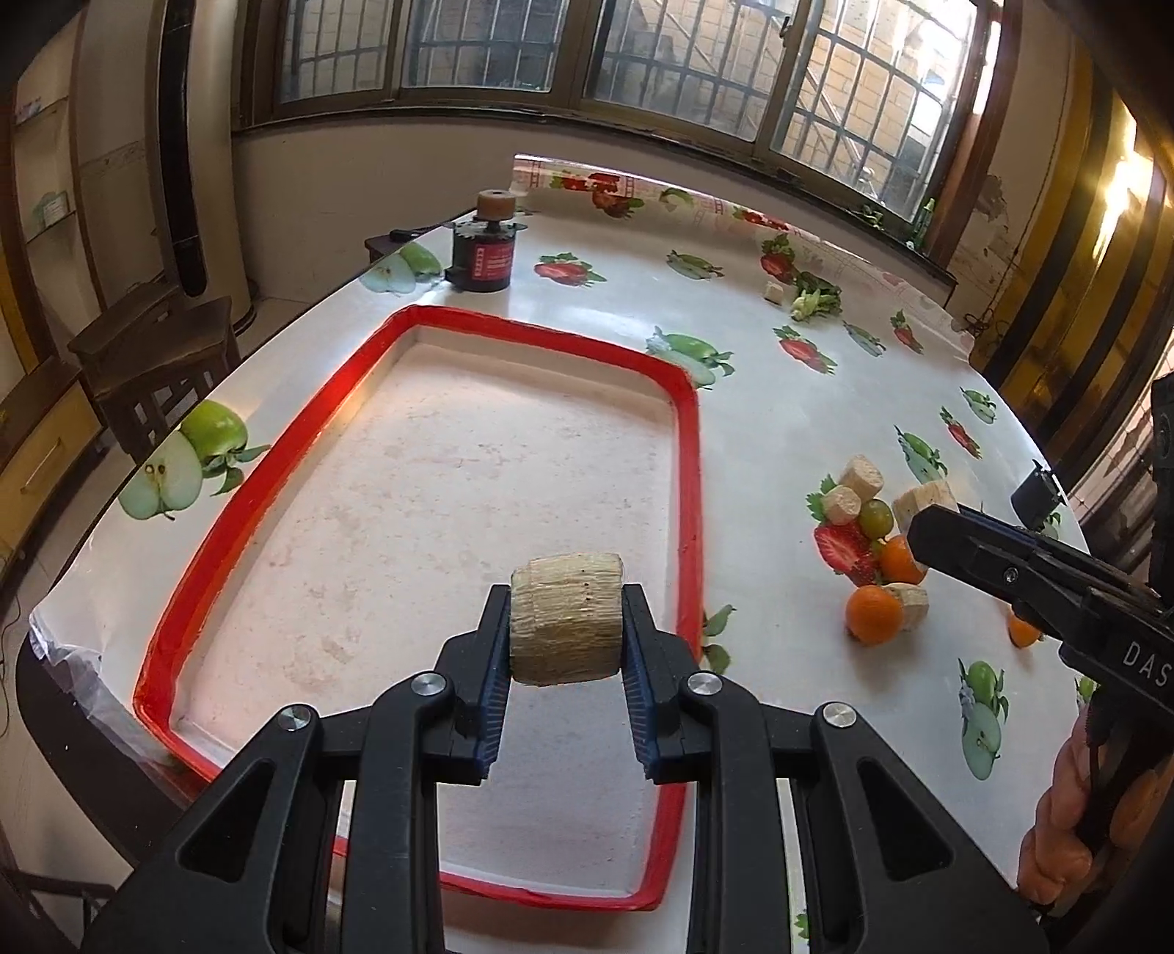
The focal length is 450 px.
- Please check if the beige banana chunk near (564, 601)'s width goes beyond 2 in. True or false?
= False.
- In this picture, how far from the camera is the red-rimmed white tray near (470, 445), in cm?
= 24.7
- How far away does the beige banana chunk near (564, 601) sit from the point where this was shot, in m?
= 0.105
